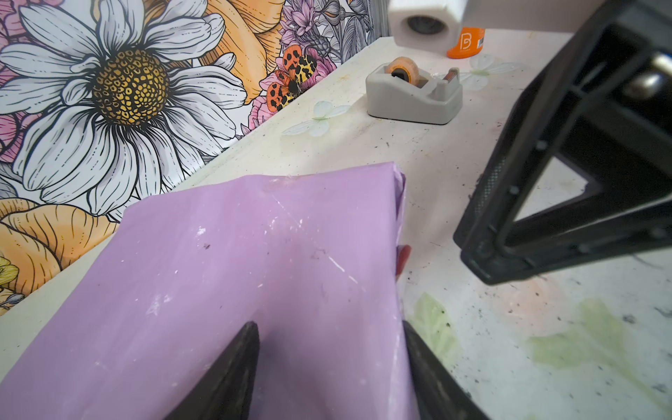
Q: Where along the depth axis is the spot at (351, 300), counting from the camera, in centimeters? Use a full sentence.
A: The camera sees the spot at (351, 300) at a depth of 8.9 cm.
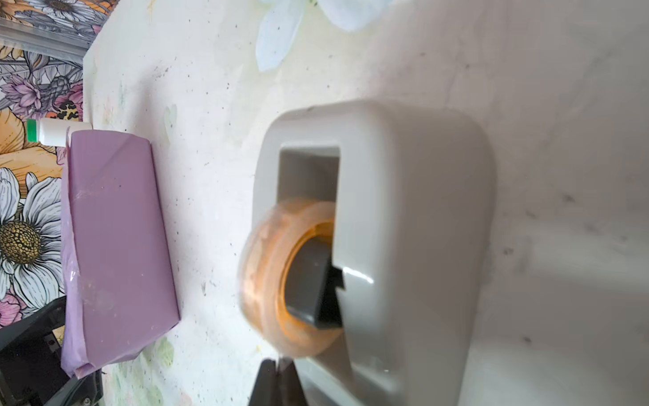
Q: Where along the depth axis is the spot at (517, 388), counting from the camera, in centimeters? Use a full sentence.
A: The camera sees the spot at (517, 388) at a depth of 9.5 cm.
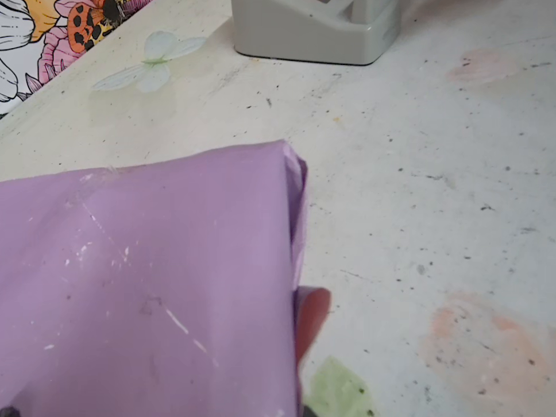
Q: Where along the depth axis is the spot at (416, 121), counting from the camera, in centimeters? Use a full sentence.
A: The camera sees the spot at (416, 121) at a depth of 26.1 cm.
